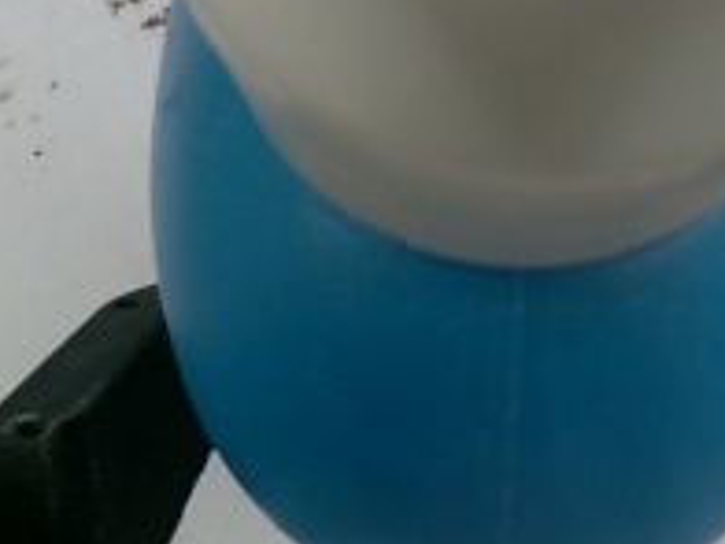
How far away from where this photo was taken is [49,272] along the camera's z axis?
0.742 ft

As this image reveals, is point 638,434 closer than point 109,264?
Yes

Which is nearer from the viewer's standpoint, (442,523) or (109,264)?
(442,523)

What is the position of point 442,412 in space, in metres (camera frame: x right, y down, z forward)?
(0.006, 0.011, 0.063)

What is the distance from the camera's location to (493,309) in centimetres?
6.0

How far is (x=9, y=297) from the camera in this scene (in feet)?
0.740

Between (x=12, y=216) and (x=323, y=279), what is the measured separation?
0.193 meters

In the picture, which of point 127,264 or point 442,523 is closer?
point 442,523

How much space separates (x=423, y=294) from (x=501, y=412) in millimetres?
11

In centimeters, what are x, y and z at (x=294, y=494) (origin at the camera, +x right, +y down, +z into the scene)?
(-0.6, 2.0, 7.2)

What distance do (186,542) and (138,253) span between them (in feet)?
0.255

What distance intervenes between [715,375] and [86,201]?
7.81 inches

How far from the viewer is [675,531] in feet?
0.222

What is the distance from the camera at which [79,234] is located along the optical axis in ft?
0.746

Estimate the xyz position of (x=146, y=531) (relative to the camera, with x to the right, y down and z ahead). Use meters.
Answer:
(-0.022, 0.027, 0.084)

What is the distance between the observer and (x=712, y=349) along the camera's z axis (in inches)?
2.47

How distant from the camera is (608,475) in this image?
0.211ft

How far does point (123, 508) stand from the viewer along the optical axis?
79 millimetres

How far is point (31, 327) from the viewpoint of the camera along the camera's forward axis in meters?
0.223
